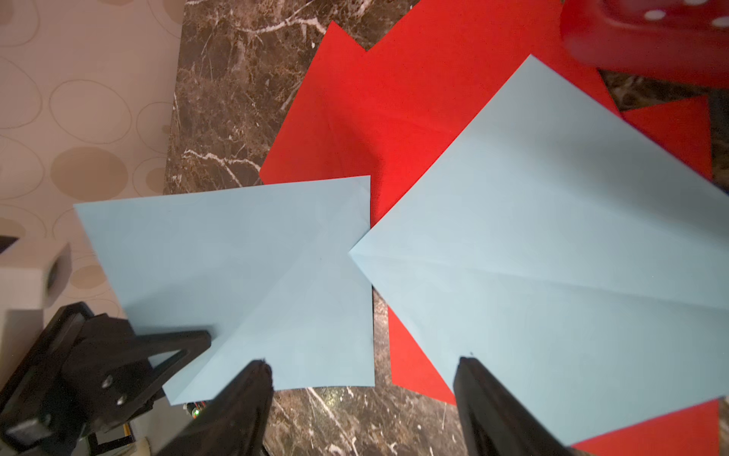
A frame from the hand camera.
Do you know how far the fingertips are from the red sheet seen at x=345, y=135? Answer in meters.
0.211 metres
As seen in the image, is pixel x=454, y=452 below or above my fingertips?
Below
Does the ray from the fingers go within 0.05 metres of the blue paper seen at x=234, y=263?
No
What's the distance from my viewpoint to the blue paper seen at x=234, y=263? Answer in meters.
0.191 metres
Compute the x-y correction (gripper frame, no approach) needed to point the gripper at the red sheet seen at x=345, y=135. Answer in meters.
Left 0.019 metres, then up 0.050 metres
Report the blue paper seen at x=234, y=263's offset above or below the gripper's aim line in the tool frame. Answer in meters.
Down 0.020 metres
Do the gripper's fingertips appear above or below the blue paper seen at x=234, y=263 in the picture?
Below
